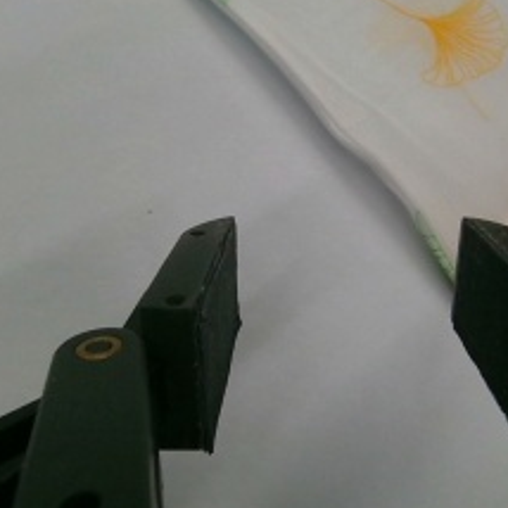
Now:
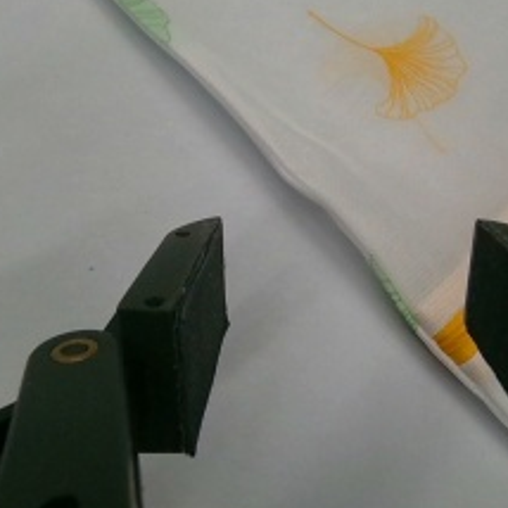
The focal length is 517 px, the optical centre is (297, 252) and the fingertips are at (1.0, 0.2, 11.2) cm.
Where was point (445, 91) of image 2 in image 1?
[489, 61]
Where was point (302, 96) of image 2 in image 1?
[351, 59]
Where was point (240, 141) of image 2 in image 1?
[292, 99]
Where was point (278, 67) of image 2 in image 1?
[329, 30]
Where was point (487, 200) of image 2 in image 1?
out of view
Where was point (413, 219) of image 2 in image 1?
[458, 180]
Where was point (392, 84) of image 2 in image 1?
[438, 52]
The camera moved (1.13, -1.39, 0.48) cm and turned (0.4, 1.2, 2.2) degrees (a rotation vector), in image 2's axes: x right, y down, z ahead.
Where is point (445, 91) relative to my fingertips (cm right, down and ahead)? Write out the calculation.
In image 1: (489, 61)
Lens distortion: small
Corrected for the turn = (489, 61) rotated by (-0.4, -1.2, -2.2) degrees = (469, 60)
Parallax in y = 60 - 91 = -31 px
Pixels from centre = 60 - 252 = -192 px
Depth = (focal length * move down - pixels from centre * move ahead) / parallax = (517 * (-1.39) - (-192) * 0.48) / (-31) = (-718.63 - (-92.16)) / (-31) = -626.47 / (-31) = 20.2 cm
Right of the camera = (x - centre x) * depth / focal length = (445 - 297) * 20.2 / 517 = 5.8 cm
Down from the camera = (y - centre y) * depth / focal length = (91 - 252) * 20.2 / 517 = -6.3 cm
Offset = (right, down, depth) - fingertips = (5.8, -6.3, 20.2) - (1.0, 0.2, 11.2) = (4.8, -6.5, 9.0) cm
Would closing now pinch that exact spot? no
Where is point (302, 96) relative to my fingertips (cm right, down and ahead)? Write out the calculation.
In image 1: (351, 59)
Lens distortion: small
Corrected for the turn = (351, 59) rotated by (-0.4, -1.2, -2.2) degrees = (333, 62)
Parallax in y = 62 - 96 = -34 px
Pixels from centre = 62 - 252 = -190 px
Depth = (focal length * move down - pixels from centre * move ahead) / parallax = (517 * (-1.39) - (-190) * 0.48) / (-34) = (-718.63 - (-91.2)) / (-34) = -627.43 / (-34) = 18.5 cm
Right of the camera = (x - centre x) * depth / focal length = (302 - 297) * 18.5 / 517 = 0.2 cm
Down from the camera = (y - centre y) * depth / focal length = (96 - 252) * 18.5 / 517 = -5.6 cm
Offset = (right, down, depth) - fingertips = (0.2, -5.6, 18.5) - (1.0, 0.2, 11.2) = (-0.8, -5.8, 7.3) cm
Would closing now pinch that exact spot? no
